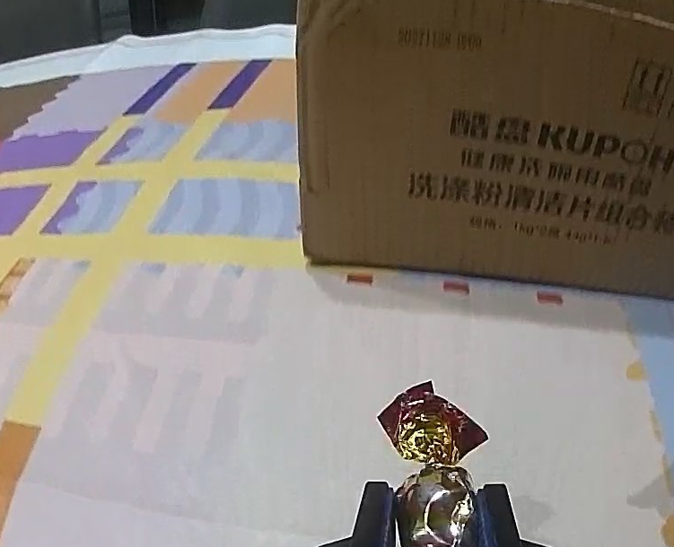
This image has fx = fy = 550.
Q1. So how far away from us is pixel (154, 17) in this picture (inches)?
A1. That's 59.0 in.

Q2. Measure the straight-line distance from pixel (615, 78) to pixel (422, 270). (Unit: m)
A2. Around 0.140 m.

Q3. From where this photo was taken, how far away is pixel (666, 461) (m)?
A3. It's about 0.194 m away.

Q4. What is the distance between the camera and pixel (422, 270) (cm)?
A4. I'd say 28.9 cm.

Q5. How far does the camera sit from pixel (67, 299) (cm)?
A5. Estimated at 28.7 cm.

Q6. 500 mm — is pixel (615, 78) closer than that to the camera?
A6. yes

